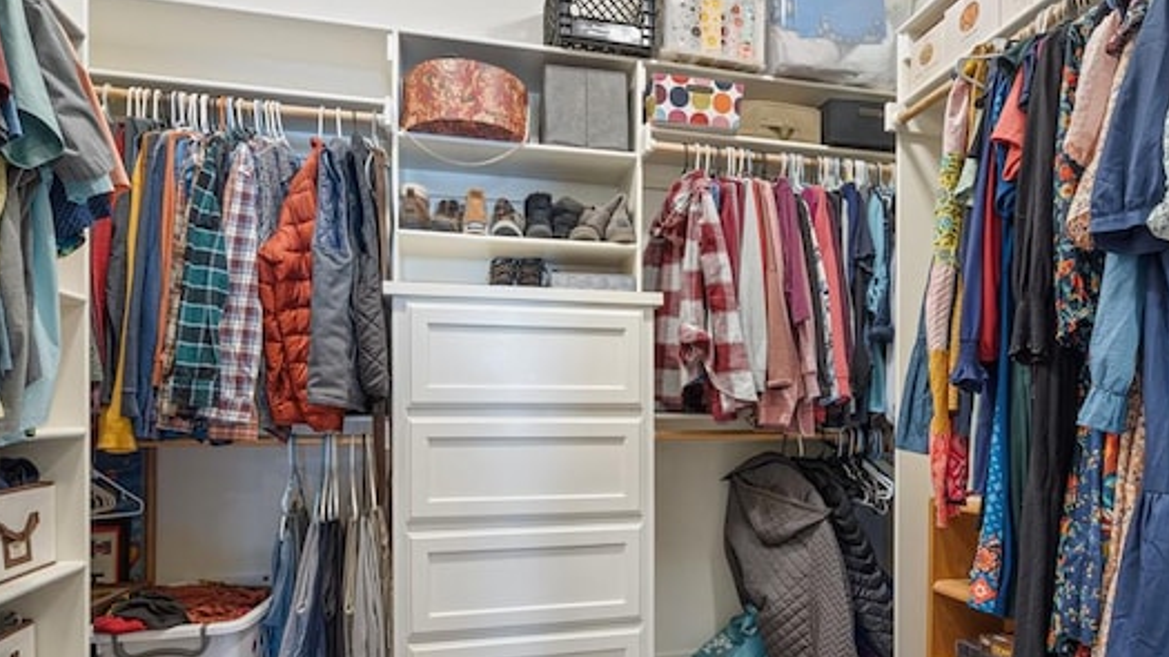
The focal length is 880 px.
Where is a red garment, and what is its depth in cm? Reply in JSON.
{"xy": [994, 221], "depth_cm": 181.6}
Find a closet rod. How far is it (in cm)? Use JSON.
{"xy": [246, 101], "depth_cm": 244.2}
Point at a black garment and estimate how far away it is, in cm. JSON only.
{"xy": [1043, 373], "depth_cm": 167.4}
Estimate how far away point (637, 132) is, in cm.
264.9
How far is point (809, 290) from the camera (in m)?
2.56
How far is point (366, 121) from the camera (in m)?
2.53
